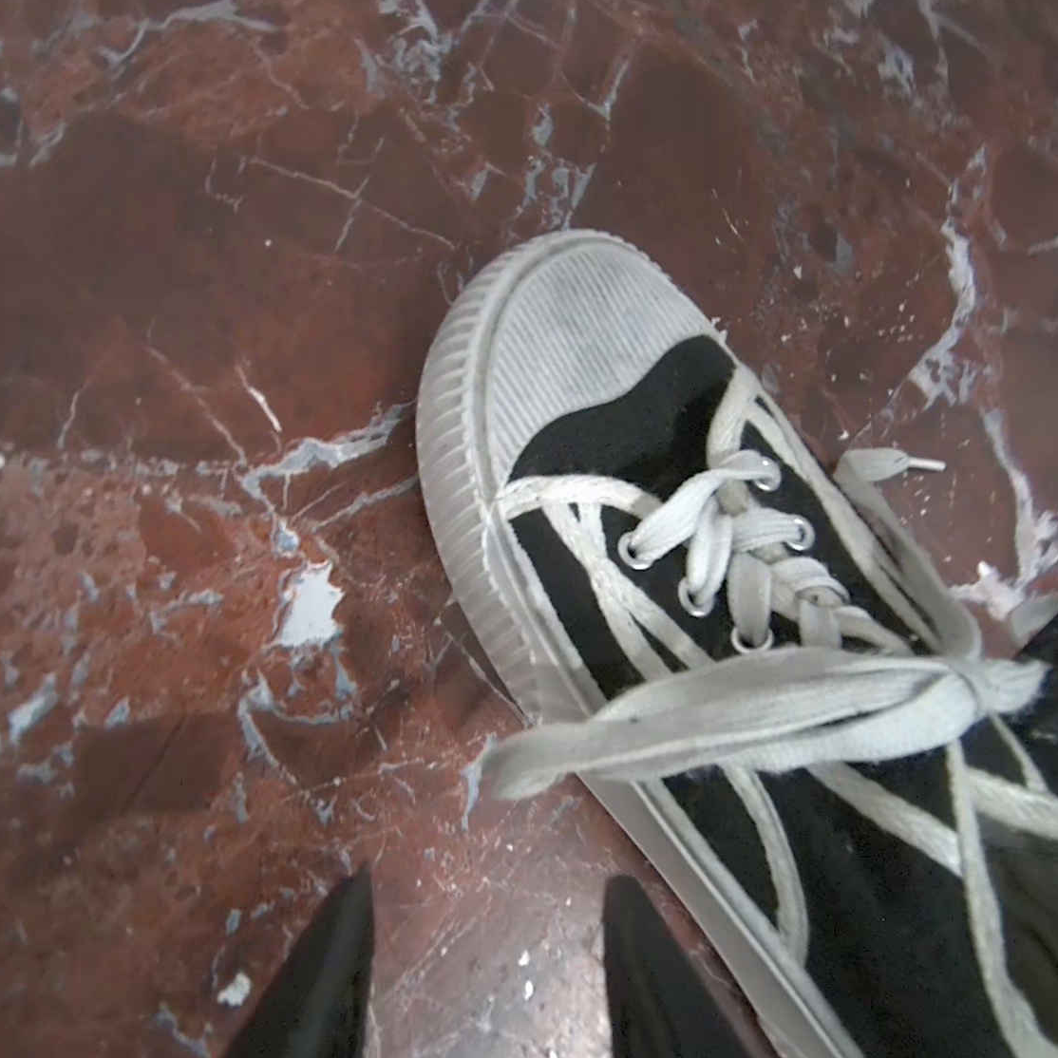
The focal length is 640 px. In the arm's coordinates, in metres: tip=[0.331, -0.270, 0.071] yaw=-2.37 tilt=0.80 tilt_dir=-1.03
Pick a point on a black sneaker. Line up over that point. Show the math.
Black sneaker: at (975, 951)
Spot straight below the gripper: (420, 860)
Offset right in the picture ≈ 0.084 m
Offset up in the picture ≈ -0.008 m
Picture right, in the arm's axes = (cos(yaw), sin(yaw)) = (cos(-2.37), sin(-2.37)) = (-0.717, -0.697)
Picture up, in the arm's axes = (-sin(yaw), cos(yaw)) = (0.697, -0.717)
Move = offset right × picture right + offset up × picture up = 0.084 × (-0.717, -0.697) + (-0.008) × (0.697, -0.717) = (-0.066, -0.053) m
Target = tip + move = (0.331, -0.270) + (-0.066, -0.053) = (0.265, -0.323) m
Length of the move = √((-0.066)² + (-0.053)²) = 0.085 m
Lined up already (within 0.02 m)? 0.085 ≥ 0.02, so no
